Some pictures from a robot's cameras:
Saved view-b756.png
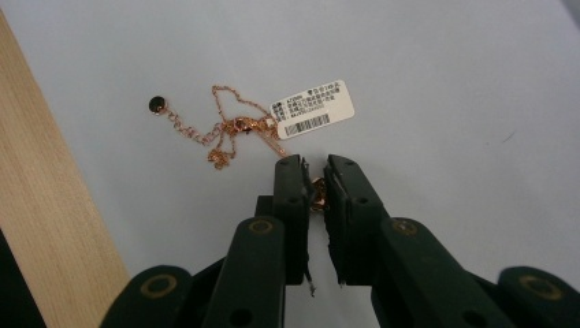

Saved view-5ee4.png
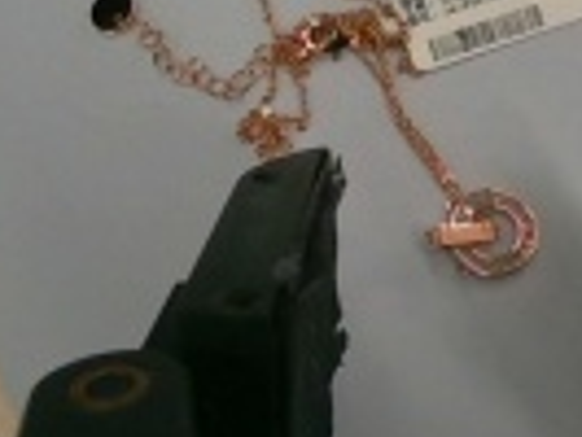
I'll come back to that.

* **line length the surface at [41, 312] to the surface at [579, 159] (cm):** 8.2
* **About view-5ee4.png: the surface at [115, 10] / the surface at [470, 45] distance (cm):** 5.5
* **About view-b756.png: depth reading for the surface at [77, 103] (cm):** 11.6
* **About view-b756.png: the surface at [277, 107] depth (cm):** 11.4
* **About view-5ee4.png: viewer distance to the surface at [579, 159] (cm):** 13.2
